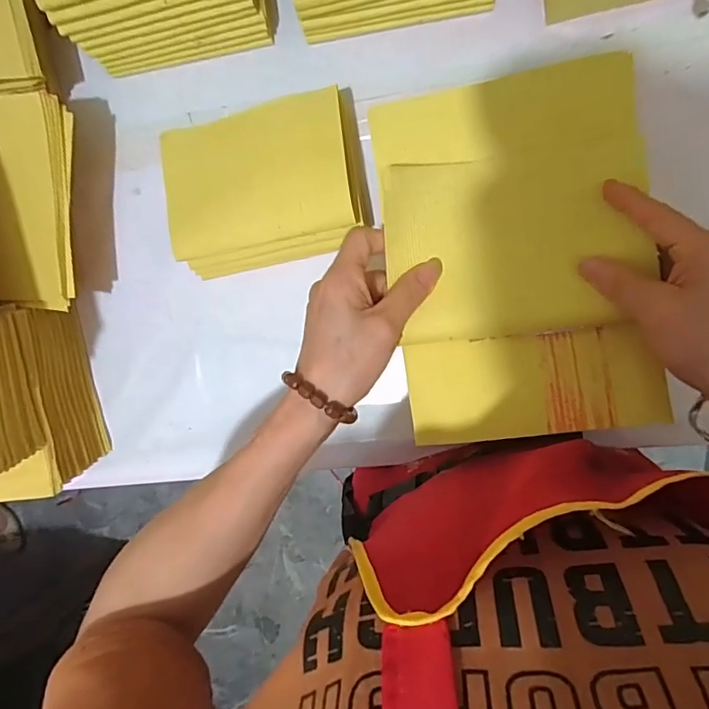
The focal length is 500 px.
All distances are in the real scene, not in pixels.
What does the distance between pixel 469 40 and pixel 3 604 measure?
2000 millimetres

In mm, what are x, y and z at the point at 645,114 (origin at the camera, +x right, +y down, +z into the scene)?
(242, -199, 413)

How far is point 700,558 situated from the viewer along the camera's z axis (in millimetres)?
186

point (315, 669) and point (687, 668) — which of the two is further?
point (315, 669)

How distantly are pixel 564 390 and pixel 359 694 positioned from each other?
0.712 ft

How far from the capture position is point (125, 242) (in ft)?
1.614

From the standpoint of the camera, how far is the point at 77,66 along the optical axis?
1.607 feet

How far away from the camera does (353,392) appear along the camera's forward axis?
0.287 m

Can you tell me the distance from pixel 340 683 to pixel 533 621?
7.4cm

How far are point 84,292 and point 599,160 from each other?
1.530 ft

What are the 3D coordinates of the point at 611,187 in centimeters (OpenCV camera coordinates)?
(14.9, -9.7, 28.8)

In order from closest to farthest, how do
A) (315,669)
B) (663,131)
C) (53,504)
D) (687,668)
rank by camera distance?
(687,668), (315,669), (663,131), (53,504)

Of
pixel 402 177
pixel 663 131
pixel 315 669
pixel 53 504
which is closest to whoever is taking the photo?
pixel 315 669

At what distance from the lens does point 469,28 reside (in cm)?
44.2

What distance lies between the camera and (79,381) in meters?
0.493

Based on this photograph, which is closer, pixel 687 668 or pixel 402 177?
pixel 687 668

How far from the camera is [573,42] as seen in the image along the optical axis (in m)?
0.412

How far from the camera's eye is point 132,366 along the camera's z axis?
1.659 feet

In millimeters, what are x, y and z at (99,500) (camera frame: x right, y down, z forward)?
(-759, 436, 1511)

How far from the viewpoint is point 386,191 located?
0.311 m

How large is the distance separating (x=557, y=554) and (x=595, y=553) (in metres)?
0.015

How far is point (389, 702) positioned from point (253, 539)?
0.164 m

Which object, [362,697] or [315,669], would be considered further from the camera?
[315,669]
